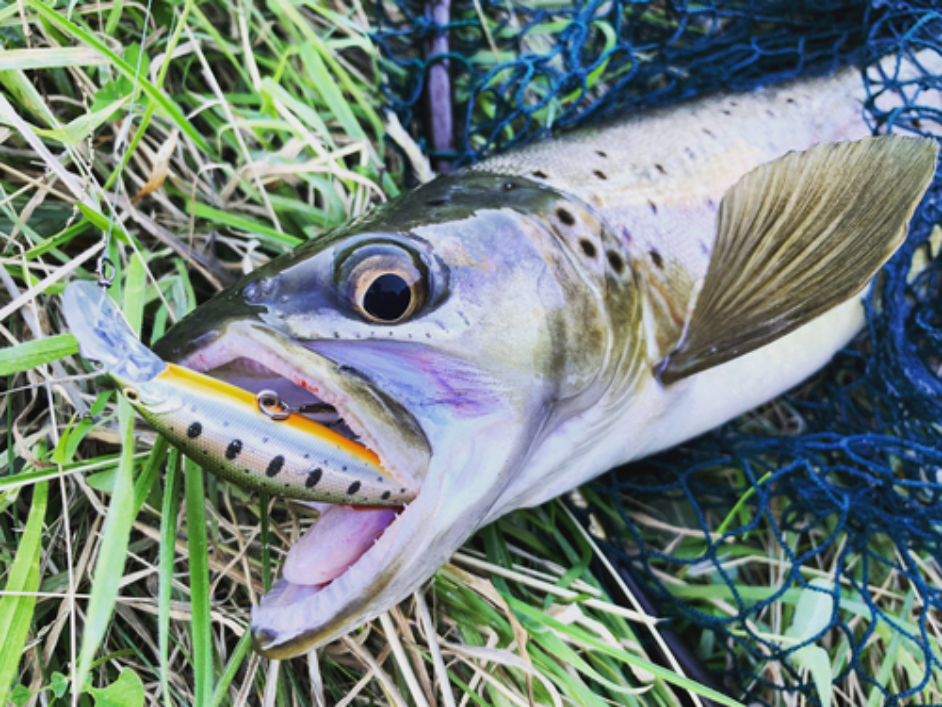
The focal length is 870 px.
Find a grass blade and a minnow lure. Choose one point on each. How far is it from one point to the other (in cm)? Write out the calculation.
Grass blade: pixel (110, 549), depth ≈ 16.0 cm
Minnow lure: pixel (227, 417), depth ≈ 15.1 cm
Gap in the image plane ≈ 3.5 cm
Depth gap = 16.0 − 15.1 = 0.9 cm
Total distance = √(gap in the image plane² + depth gap²) = √(3.5² + 0.9²) = 3.6 cm
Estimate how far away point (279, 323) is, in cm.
16.6
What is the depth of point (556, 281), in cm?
19.0
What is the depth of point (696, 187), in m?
0.236
